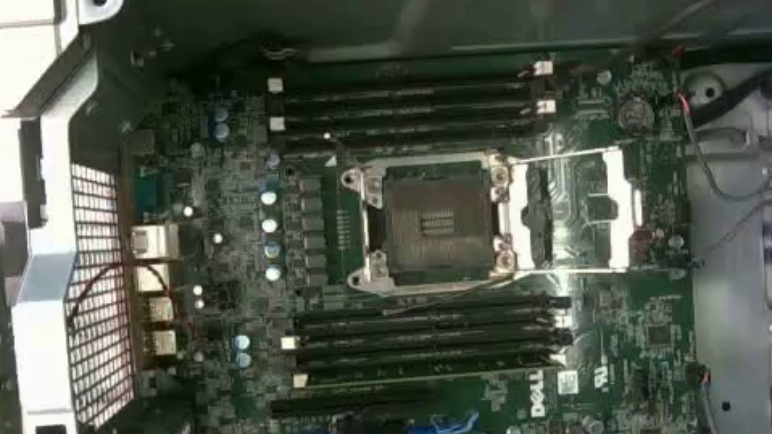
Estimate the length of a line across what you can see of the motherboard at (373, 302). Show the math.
Real span ≈ 30.3 cm
Edge pixels: (142, 312), (690, 290)
Span in the image = √((690 − 142)² + (312 − 290)²) = 548 px
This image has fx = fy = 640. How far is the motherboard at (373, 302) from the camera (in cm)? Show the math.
Depth = focal length × real span / span in the image = 640 × 30.3 / 548 = 35.4 cm
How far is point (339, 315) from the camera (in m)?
0.35
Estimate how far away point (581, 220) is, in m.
0.35
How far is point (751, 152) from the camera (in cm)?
36.5
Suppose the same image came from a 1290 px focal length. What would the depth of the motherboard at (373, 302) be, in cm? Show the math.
Depth = focal length × real span / span in the image = 1290 × 30.3 / 548 = 71.3 cm
